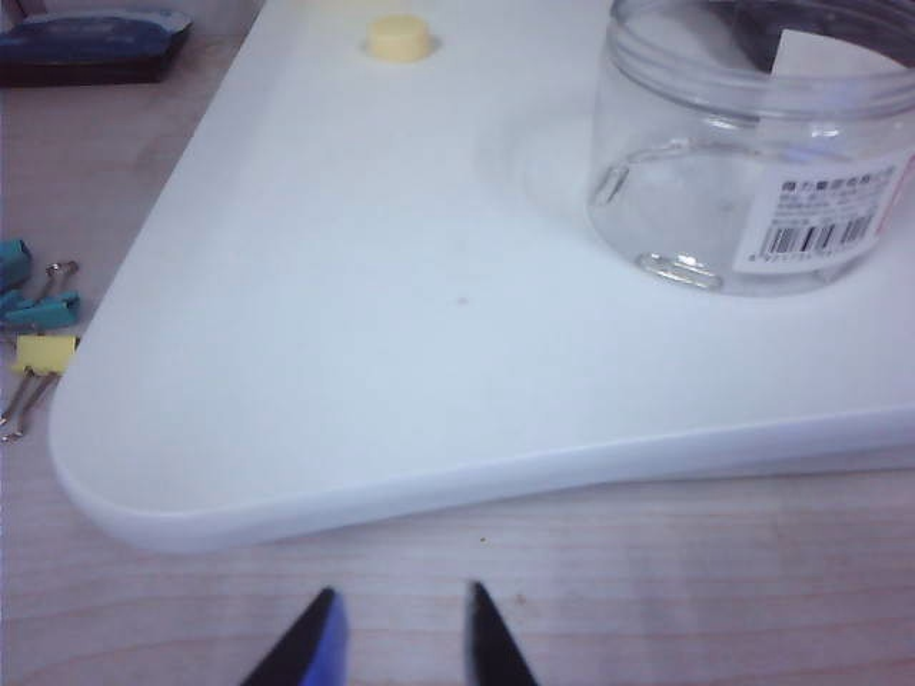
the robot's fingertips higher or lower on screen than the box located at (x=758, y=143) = lower
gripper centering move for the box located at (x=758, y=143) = right: 8 cm, then up: 4 cm
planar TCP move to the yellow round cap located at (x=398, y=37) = left: 3 cm, then up: 6 cm
